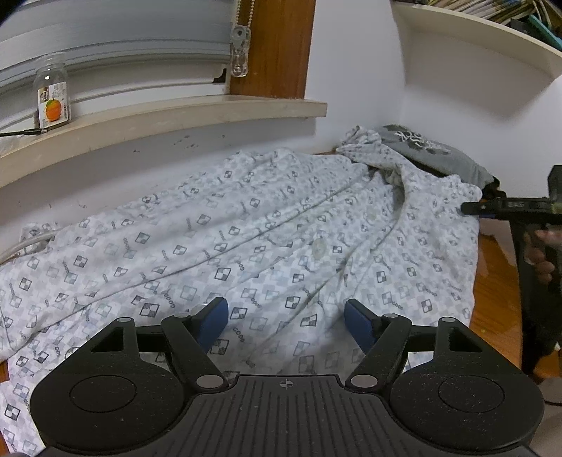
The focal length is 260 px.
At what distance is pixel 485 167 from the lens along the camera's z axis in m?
0.686

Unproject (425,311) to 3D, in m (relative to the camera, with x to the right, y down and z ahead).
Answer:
(0.105, 0.053, 0.176)

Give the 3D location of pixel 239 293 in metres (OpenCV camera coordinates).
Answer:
(-0.032, 0.034, 0.170)

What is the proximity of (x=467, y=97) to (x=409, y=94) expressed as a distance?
219mm

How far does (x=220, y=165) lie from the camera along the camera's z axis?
348 millimetres

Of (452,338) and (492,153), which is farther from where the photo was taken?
(492,153)

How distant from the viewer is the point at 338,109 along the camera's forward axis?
518 millimetres

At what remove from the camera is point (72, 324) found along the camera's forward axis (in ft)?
0.392

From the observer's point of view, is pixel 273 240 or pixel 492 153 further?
pixel 492 153

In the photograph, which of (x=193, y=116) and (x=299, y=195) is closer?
(x=193, y=116)

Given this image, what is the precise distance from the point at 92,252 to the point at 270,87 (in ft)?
1.122

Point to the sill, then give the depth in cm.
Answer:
(176, 116), 24.2 cm

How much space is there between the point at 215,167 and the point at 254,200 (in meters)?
0.113

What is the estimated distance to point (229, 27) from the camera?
31.5cm

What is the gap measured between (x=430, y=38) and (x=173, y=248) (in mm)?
1009

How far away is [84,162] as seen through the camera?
21.4cm

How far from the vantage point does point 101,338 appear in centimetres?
7.2

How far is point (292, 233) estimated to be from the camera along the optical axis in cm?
24.1

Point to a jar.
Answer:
[53, 95]
